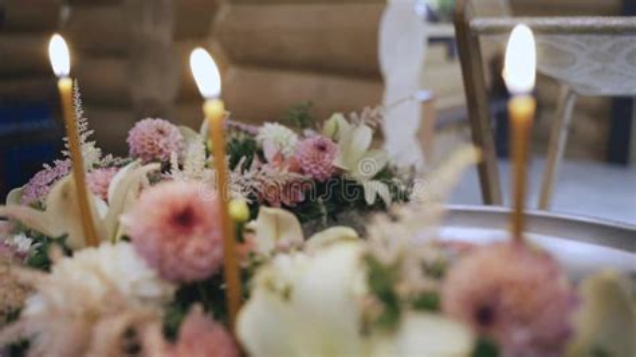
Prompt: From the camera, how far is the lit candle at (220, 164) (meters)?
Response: 0.520 meters

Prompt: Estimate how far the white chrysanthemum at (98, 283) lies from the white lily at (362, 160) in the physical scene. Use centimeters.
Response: 34.7 centimeters

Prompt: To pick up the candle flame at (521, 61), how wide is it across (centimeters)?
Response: 1.3 centimeters

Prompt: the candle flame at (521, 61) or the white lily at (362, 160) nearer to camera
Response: The candle flame

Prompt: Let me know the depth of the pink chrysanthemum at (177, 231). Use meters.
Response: 0.522 meters

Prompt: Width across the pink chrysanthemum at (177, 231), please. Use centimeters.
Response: 5.0 centimeters

